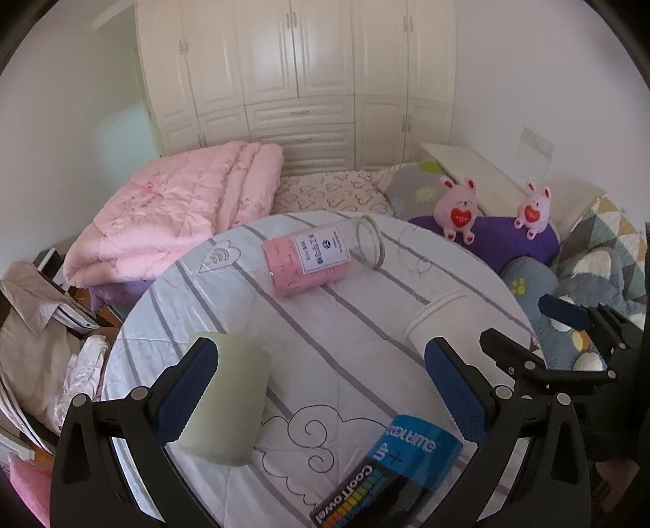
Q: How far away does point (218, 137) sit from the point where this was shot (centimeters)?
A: 160.0
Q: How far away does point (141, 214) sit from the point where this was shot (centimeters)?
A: 75.7
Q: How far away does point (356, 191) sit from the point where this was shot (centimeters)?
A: 127.0
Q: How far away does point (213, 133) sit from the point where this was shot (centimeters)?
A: 157.3
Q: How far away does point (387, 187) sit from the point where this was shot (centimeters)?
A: 116.5
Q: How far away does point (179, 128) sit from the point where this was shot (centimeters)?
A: 151.0
